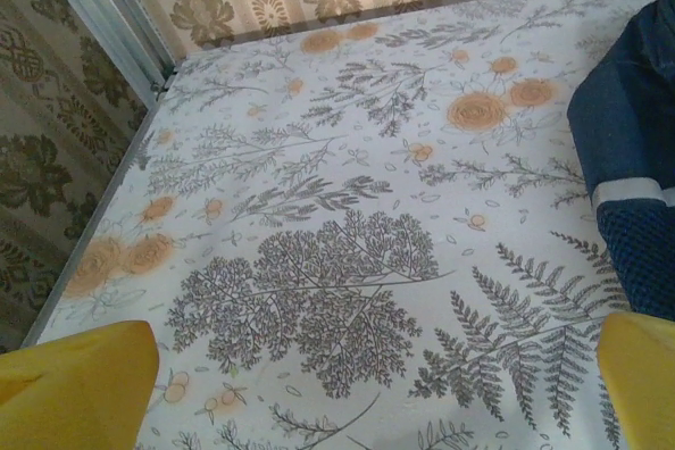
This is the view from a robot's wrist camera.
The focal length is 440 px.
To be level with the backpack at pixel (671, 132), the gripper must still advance 0.133 m.
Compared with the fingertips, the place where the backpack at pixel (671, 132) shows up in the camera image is higher.
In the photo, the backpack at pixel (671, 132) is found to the right of the gripper.
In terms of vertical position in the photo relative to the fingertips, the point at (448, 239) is further up.
